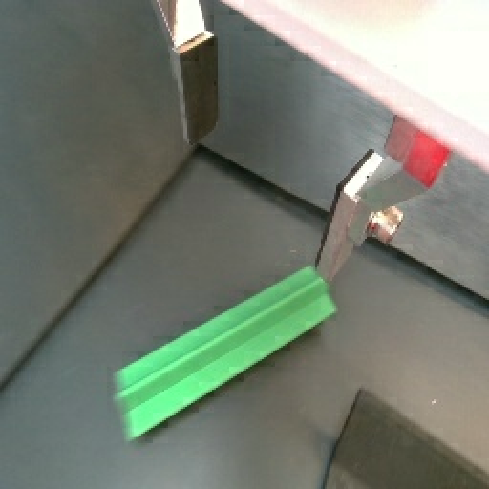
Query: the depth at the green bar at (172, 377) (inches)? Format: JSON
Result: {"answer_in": 7.4}
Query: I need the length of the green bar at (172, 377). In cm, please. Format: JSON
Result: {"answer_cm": 15.3}
